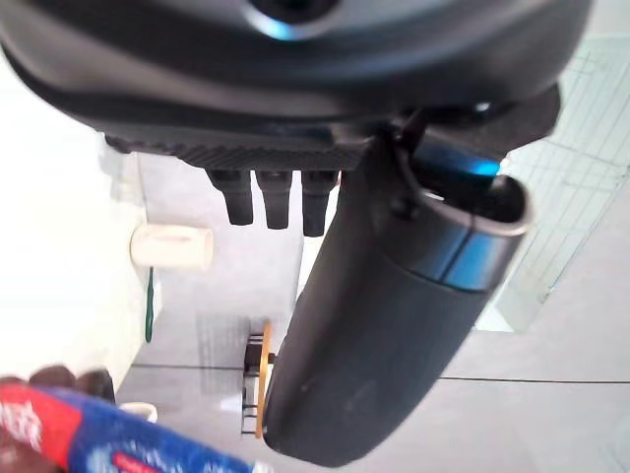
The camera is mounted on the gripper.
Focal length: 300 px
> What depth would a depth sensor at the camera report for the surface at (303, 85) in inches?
The surface at (303, 85) sits about 1.9 in away.
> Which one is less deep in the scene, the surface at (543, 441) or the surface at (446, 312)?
The surface at (446, 312) is closer.
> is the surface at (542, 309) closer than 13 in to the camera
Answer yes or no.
no
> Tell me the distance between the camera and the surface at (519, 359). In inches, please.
33.7 in from the camera.
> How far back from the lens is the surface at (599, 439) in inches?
Approximately 41.7 in.
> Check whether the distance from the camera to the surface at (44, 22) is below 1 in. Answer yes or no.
no
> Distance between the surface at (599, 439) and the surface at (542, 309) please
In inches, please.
I get 29.4 in.
